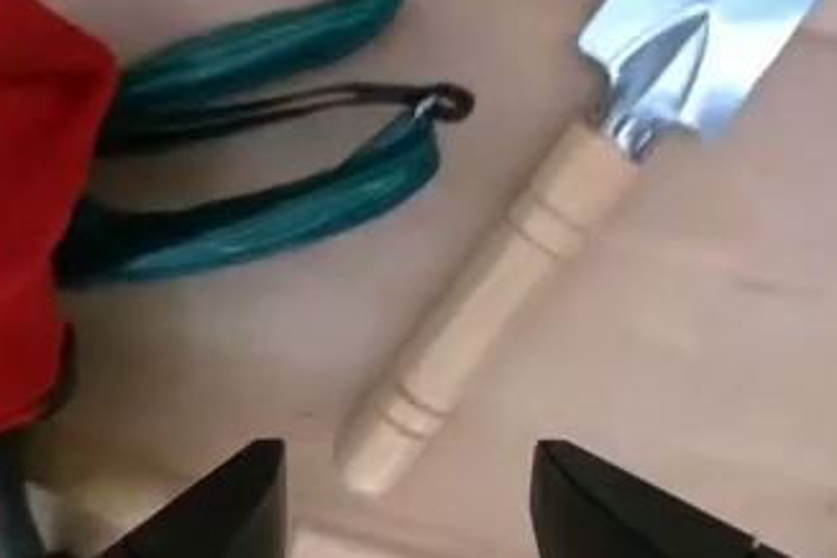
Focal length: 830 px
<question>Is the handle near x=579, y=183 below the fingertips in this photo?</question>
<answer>no</answer>
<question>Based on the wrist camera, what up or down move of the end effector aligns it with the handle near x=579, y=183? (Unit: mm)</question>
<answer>29 millimeters up</answer>
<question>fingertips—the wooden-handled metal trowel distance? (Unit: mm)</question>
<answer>110 millimeters</answer>
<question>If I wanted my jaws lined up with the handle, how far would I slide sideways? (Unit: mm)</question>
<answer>37 millimeters to the right</answer>
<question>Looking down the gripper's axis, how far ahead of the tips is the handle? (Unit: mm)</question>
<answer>69 millimeters</answer>
